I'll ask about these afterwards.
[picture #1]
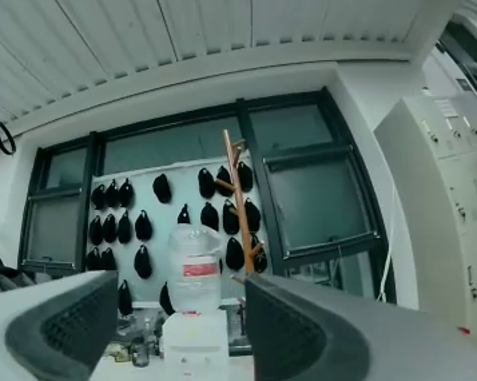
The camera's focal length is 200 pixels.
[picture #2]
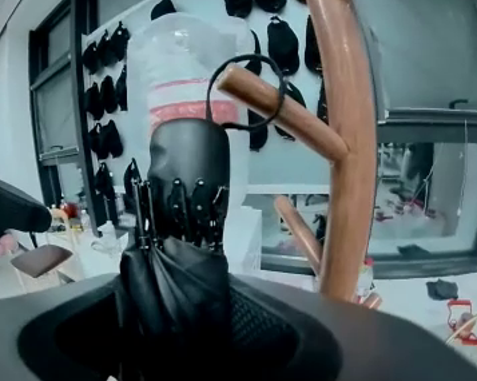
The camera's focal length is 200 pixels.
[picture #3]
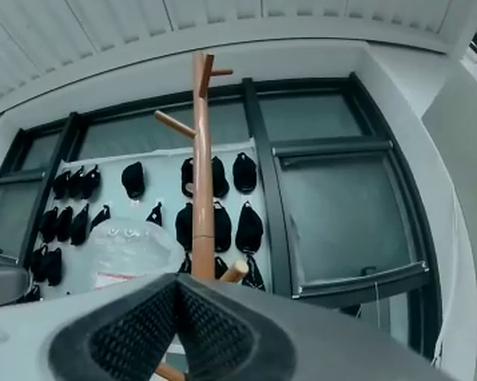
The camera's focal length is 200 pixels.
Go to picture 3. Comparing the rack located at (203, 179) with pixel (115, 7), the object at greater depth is pixel (115, 7).
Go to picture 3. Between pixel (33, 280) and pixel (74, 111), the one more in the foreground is pixel (33, 280).
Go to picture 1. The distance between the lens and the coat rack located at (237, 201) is 3 feet.
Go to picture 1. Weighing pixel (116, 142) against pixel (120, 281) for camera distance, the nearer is pixel (120, 281).
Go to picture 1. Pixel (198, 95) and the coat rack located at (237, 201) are 4 feet apart.
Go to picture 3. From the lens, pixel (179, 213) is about 4 feet away.
